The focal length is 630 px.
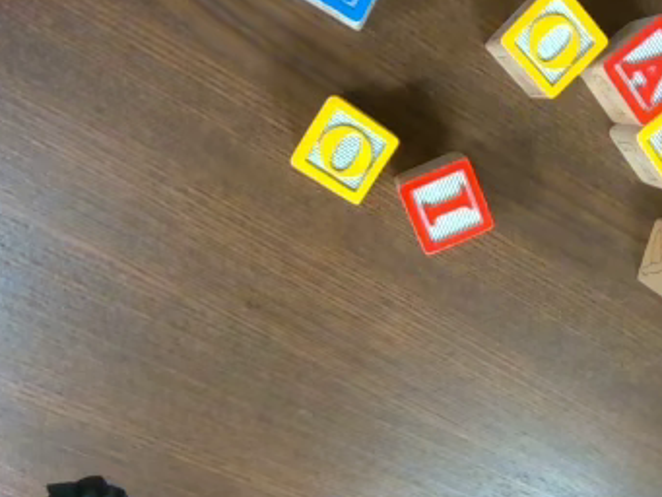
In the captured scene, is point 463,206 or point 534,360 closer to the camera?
point 463,206

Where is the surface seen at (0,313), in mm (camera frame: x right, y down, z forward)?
(-139, 29, 295)

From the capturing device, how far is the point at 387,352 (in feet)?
0.950

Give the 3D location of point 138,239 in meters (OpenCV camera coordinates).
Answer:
(-0.079, -0.003, 0.284)

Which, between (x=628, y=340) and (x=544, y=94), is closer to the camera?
(x=544, y=94)

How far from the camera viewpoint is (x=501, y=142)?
0.265m

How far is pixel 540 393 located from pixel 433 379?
53mm

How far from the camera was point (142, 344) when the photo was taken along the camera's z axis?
0.968ft

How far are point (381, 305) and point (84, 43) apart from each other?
158 mm

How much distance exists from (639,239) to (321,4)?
0.169 metres

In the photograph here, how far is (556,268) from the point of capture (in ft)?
0.905

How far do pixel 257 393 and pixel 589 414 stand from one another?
0.161 metres

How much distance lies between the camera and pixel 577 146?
26.3 cm

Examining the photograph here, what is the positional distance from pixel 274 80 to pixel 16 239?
12.7 centimetres

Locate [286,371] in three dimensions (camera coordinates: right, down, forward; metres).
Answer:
(-0.020, 0.057, 0.294)

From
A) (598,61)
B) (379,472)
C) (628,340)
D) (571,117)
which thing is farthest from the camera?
(379,472)

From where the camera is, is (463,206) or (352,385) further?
(352,385)

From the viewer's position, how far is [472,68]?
25.9 centimetres

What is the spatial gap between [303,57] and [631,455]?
245mm

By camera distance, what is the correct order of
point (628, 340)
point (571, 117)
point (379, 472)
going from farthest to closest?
point (379, 472), point (628, 340), point (571, 117)

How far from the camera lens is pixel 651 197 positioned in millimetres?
265

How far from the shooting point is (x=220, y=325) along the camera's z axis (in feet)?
0.954

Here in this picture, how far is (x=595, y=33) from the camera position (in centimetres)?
22.4
